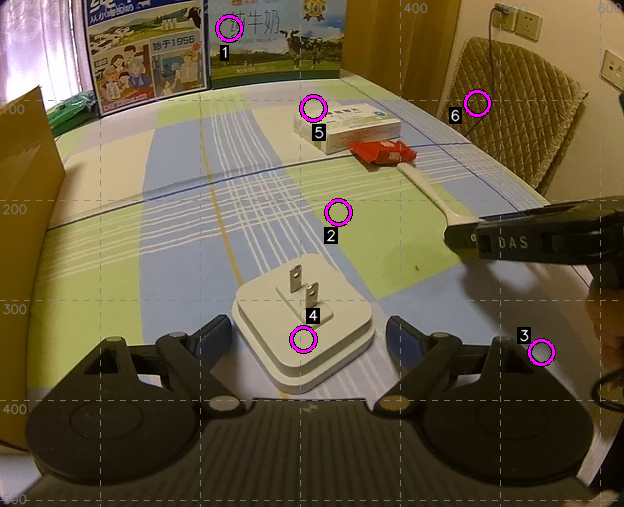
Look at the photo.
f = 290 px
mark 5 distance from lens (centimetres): 41.3
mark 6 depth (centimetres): 70.2
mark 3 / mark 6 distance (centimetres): 82.9
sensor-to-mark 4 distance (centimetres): 12.9
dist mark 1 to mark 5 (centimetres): 23.4
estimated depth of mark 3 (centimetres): 15.4
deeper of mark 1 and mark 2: mark 1
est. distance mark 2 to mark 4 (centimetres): 13.8
